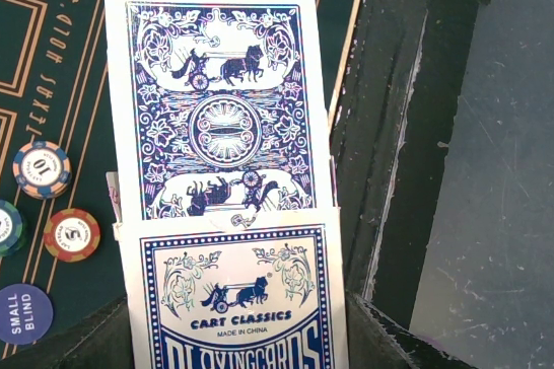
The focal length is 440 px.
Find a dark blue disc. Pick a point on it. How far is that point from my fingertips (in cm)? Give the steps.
Where the fingertips would meet: at (244, 300), depth ≈ 14.8 cm
Dark blue disc: at (19, 321), depth ≈ 33.4 cm
Forward = object depth − fingertip depth = 33.4 − 14.8 = 18.6 cm
Right of the fingertips ≈ -18.4 cm
Down from the fingertips ≈ 4.8 cm
Straight-line distance = √(forward² + right² + down²) = √(18.6² + (-18.4)² + 4.8²) = 26.6 cm
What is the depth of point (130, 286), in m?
0.123
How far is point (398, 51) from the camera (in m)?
0.401
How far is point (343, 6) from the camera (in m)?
0.394
